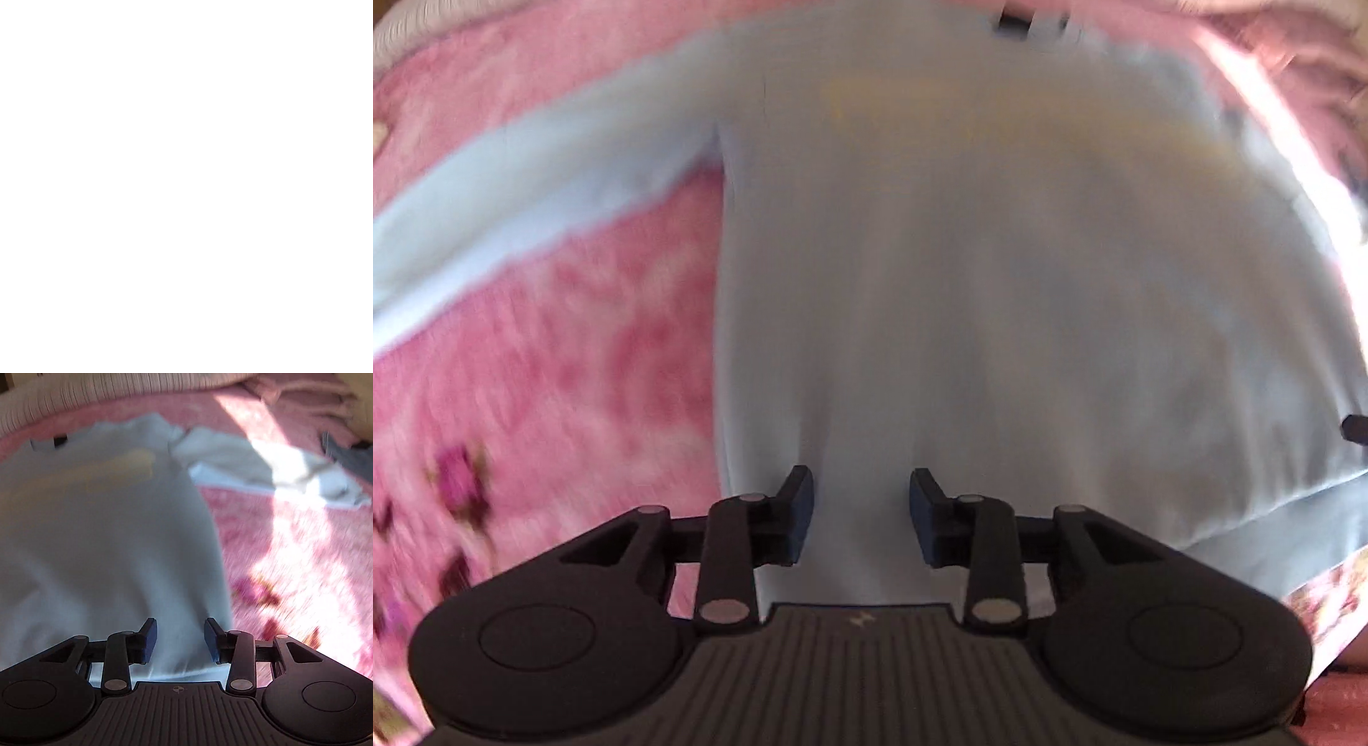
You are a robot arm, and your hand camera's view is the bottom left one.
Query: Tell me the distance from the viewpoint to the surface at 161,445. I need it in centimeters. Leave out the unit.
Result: 28.3
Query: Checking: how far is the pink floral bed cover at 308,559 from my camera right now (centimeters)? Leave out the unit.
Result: 22.0
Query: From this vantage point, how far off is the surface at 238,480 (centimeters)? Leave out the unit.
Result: 27.0
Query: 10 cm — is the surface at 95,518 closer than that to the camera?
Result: nope
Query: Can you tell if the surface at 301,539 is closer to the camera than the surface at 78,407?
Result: yep
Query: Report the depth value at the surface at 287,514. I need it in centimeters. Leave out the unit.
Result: 25.3
